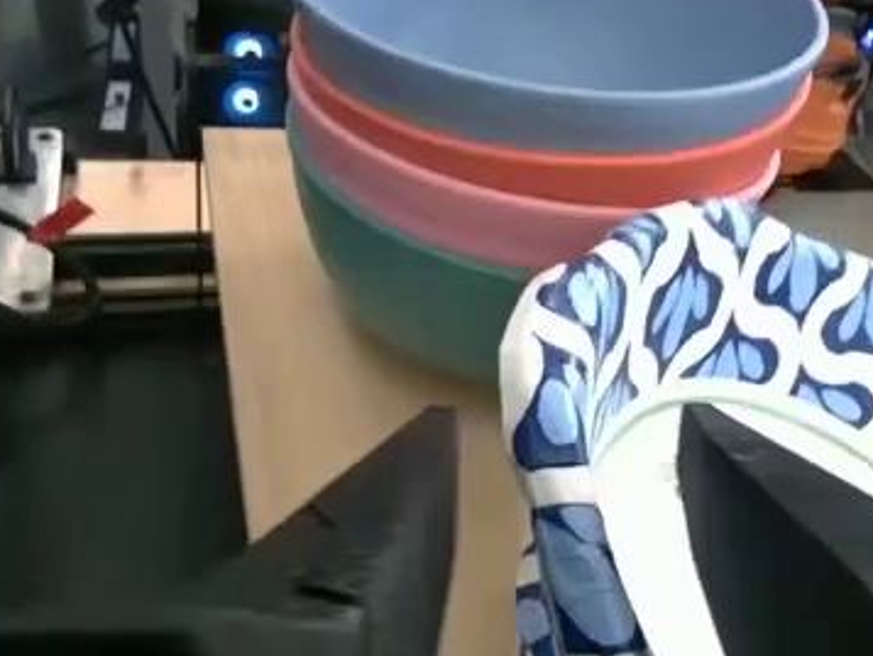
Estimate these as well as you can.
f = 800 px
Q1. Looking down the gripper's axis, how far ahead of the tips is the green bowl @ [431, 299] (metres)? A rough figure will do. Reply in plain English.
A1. Along where the gripper points, the separation between its tips and the green bowl @ [431, 299] is 0.11 metres.

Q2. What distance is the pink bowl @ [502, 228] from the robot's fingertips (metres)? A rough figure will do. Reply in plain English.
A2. The pink bowl @ [502, 228] lies roughly 0.09 metres from the fingertips.

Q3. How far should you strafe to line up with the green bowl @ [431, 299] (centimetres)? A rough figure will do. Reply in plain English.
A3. For the fingers to line up with the green bowl @ [431, 299], the hand should shift 3 centimetres to the left.

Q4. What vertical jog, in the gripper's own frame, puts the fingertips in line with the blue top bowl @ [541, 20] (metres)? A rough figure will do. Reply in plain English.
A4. The gripper's vertical error to the blue top bowl @ [541, 20], expressed in its own frame, is 0.05 metres up.

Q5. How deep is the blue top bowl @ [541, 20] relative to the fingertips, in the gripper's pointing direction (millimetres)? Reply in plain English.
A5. Along the tool axis, the blue top bowl @ [541, 20] sits beyond the tool tip by 203 millimetres.

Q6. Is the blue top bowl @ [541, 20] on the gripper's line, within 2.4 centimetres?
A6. no

